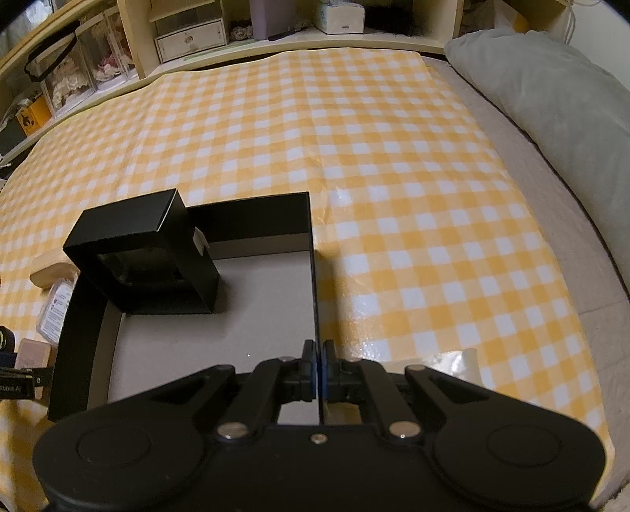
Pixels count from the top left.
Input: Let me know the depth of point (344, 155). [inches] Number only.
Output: 12.4
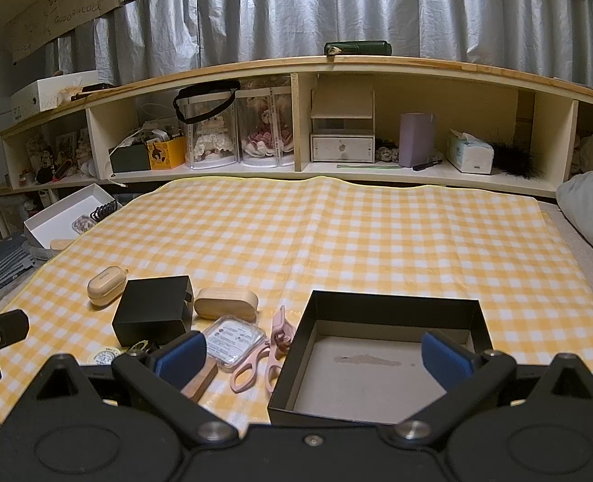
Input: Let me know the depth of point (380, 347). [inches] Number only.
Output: 14.9
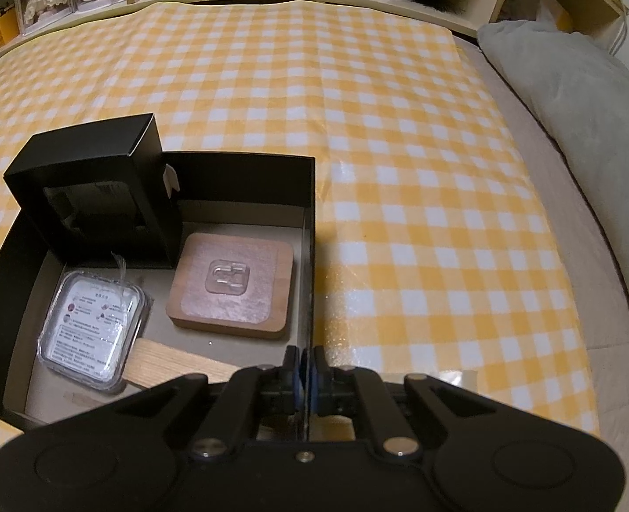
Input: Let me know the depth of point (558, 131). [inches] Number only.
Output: 13.3
